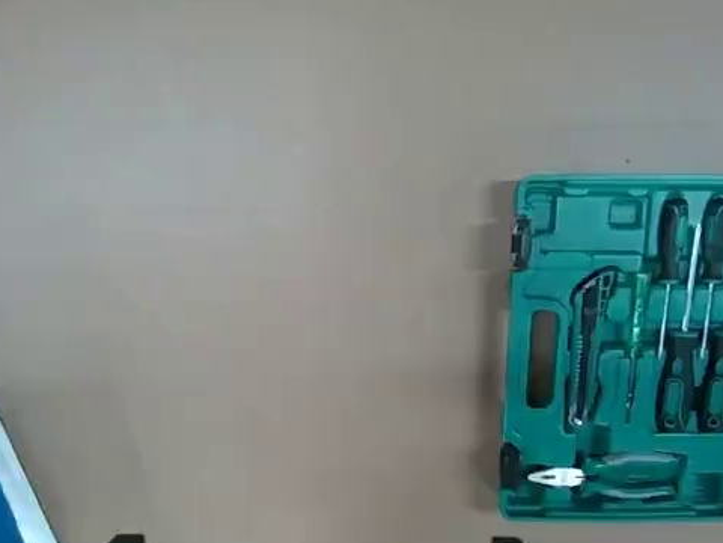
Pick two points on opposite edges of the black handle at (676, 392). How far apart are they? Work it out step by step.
Actual size ~ 10.4 cm
Edge pixels: (672, 432), (683, 333)
Size in the image = sqrt((683 - 672)**2 + (432 - 333)**2) = 100 px
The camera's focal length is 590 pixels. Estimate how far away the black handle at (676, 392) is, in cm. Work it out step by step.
Distance from the camera = focal length * actual size / size in the image = 590 * 10.4 / 100 = 61.4 cm
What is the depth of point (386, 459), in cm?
64.4
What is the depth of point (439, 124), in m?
0.563
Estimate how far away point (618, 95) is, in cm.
55.4
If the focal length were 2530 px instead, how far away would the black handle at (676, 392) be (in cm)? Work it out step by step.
Distance from the camera = focal length * actual size / size in the image = 2530 * 10.4 / 100 = 263.1 cm
